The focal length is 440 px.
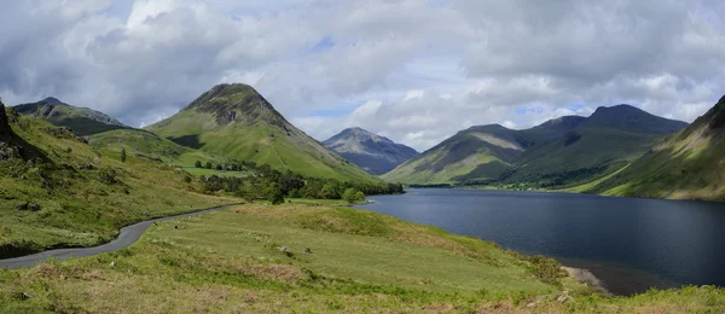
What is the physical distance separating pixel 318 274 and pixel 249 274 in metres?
6.90

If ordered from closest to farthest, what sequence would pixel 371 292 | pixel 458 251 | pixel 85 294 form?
pixel 85 294, pixel 371 292, pixel 458 251

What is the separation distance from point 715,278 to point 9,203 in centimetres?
11107

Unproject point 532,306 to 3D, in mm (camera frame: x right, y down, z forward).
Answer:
(10963, 9636, 28609)

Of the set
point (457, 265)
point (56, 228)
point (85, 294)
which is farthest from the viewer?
point (457, 265)

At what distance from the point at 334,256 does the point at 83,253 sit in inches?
1119

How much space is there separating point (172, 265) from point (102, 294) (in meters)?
12.3

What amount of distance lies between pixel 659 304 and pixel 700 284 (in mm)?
61866

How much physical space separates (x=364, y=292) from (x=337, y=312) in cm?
832

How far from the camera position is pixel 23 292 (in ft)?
83.1

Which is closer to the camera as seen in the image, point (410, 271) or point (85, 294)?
point (85, 294)

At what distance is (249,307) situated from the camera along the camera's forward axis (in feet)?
99.8

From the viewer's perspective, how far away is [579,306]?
91.6 feet

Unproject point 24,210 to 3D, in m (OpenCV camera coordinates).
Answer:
(-44.12, 7.02, 57.88)

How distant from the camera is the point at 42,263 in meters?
31.8

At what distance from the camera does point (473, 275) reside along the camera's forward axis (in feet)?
189

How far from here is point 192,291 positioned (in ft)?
107

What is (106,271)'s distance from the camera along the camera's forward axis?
34438mm

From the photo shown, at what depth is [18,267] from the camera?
35.4 m

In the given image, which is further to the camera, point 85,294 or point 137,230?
point 137,230

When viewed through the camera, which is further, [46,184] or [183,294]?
[46,184]

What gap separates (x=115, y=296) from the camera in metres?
28.5

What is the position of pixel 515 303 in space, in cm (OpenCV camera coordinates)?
(1012, 972, 2933)
